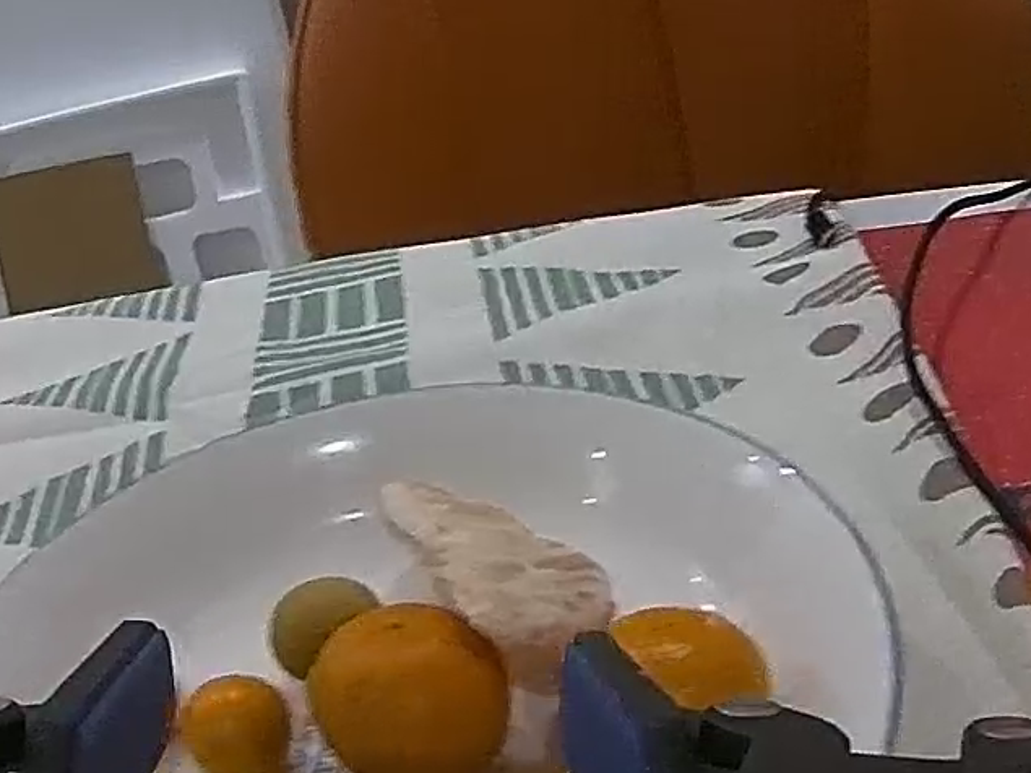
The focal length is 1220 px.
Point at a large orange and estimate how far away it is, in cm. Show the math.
Pixel: (409, 699)
Edges: (331, 635), (491, 762)
Size in pixels = sqrt((491 - 331)^2 + (762 - 635)^2) = 204 px
True size: about 4.3 cm
Distance = focal length * true size / size in pixels = 1220 * 4.3 / 204 = 25.7 cm
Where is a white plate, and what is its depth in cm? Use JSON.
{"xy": [690, 517], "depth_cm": 27.6}
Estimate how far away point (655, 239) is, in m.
0.47
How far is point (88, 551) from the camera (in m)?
0.30
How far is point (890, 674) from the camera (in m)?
0.20
